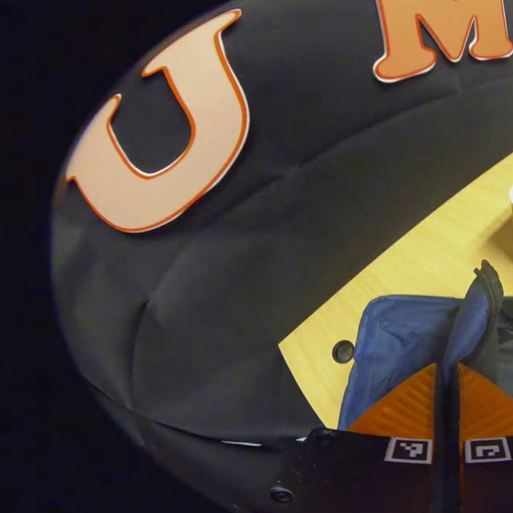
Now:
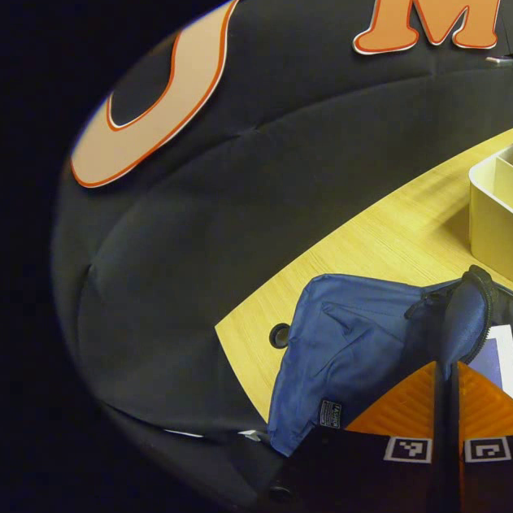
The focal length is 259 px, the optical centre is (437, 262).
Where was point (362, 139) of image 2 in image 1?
[402, 164]
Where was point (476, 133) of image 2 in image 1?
[511, 141]
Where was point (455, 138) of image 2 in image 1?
[491, 149]
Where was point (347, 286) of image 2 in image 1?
[401, 304]
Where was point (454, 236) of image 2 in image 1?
[501, 249]
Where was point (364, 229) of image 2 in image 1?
[415, 247]
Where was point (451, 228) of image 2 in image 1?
[497, 242]
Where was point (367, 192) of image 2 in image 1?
[413, 211]
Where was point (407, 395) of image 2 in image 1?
on the gripper
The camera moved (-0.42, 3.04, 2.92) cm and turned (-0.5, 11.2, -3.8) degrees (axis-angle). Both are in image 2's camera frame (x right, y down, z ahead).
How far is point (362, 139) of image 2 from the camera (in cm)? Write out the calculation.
In image 1: (402, 164)
Lens distortion: too large to triangulate
Depth by eye ~ 41.1 cm
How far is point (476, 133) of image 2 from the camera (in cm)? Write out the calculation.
In image 1: (511, 141)
Lens distortion: too large to triangulate
Depth by eye ~ 69.1 cm
